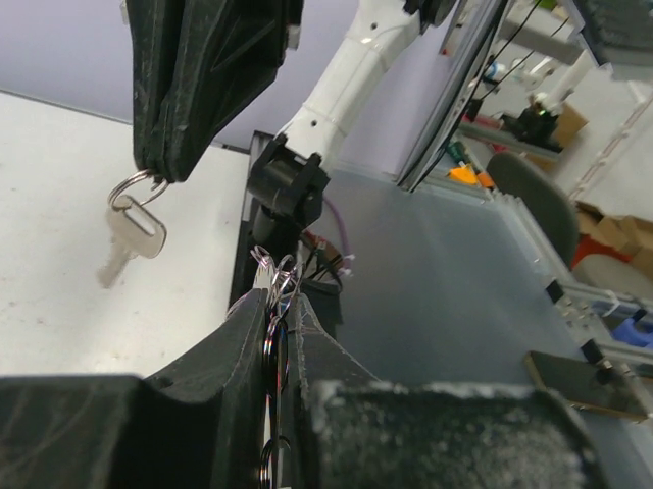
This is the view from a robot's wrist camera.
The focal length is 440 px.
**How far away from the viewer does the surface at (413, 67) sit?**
74.9 centimeters

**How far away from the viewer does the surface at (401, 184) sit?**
84.7 centimeters

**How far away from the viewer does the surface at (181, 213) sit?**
58.8 centimeters

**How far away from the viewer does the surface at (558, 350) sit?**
64.2 centimeters

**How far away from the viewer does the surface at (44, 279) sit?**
43.6 centimeters

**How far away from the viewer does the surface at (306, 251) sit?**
61.5 centimeters

